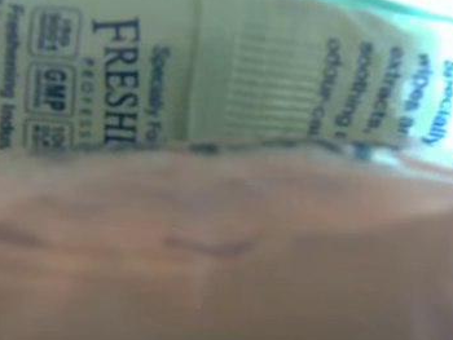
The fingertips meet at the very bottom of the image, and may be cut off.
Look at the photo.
Question: how far till the fingertips are even with the packet located at 74,49
Report lengths in cm. Leave out the unit.
Answer: 4.9

Question: Looking at the image, is the packet located at 74,49 situated on the gripper's left or right?
Answer: left

Question: How far vertically does the packet located at 74,49 sit from the gripper's forward line, in the gripper's own frame, in cm?
Answer: up 5.5

